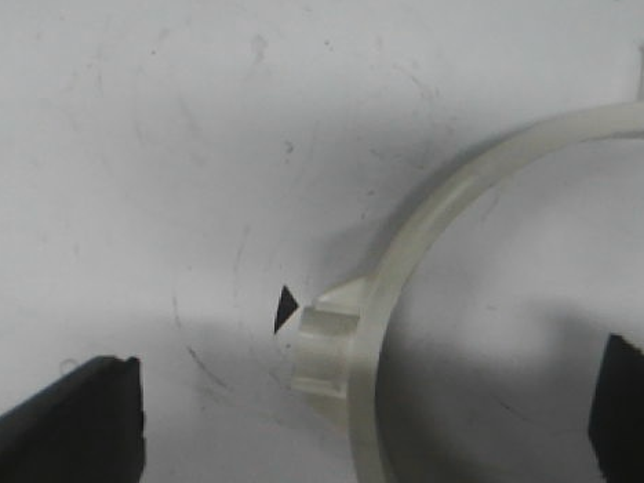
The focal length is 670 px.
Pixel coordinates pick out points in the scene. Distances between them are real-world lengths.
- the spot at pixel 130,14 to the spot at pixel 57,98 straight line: 2.5 centimetres
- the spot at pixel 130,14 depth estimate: 15.6 centimetres
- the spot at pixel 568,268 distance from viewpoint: 15.0 centimetres
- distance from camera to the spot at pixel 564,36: 14.8 centimetres
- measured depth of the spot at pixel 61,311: 16.0 centimetres
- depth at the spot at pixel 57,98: 15.8 centimetres
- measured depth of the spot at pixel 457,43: 15.0 centimetres
